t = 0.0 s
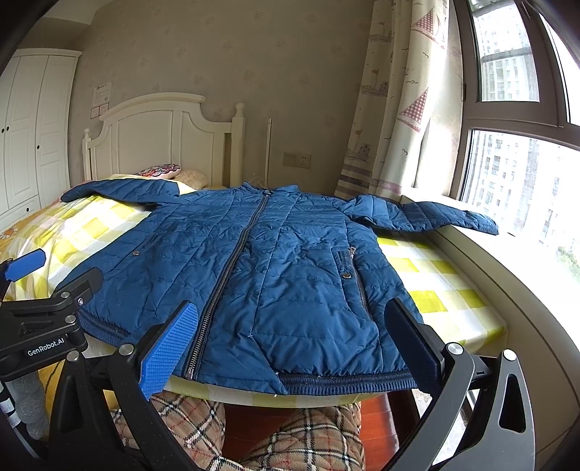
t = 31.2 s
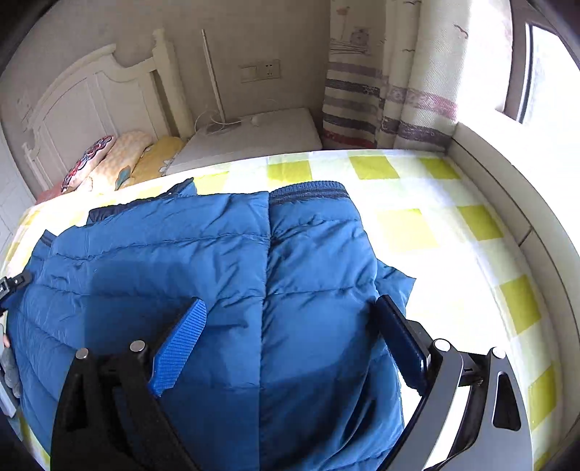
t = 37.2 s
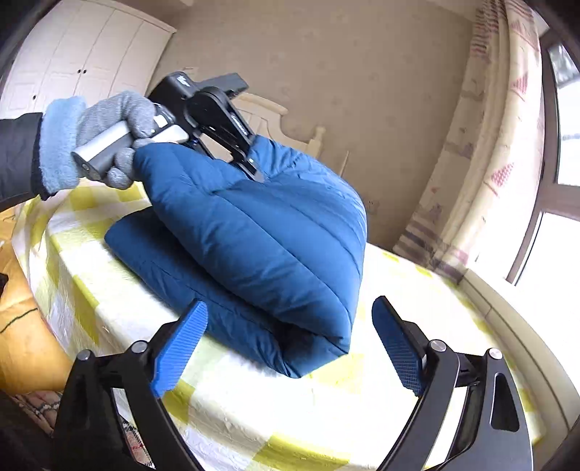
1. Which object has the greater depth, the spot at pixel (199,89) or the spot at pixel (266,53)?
the spot at pixel (266,53)
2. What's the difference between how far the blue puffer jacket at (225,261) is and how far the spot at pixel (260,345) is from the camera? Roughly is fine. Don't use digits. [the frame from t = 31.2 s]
three centimetres
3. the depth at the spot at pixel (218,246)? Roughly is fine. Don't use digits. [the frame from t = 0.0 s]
thirty-five centimetres
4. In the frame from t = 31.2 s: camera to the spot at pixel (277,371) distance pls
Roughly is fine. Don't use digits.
nine centimetres
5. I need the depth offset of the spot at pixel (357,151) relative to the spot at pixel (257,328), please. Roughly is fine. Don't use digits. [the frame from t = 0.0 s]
eighty-three centimetres
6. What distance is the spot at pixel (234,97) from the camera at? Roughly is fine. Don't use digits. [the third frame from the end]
one hundred sixteen centimetres
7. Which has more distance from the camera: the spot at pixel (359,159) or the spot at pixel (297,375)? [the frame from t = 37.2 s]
the spot at pixel (359,159)
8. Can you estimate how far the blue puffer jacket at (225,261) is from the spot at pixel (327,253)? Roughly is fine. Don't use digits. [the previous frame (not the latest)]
six centimetres
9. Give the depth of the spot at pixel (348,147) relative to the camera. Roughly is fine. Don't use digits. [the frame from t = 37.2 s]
one hundred twenty-one centimetres
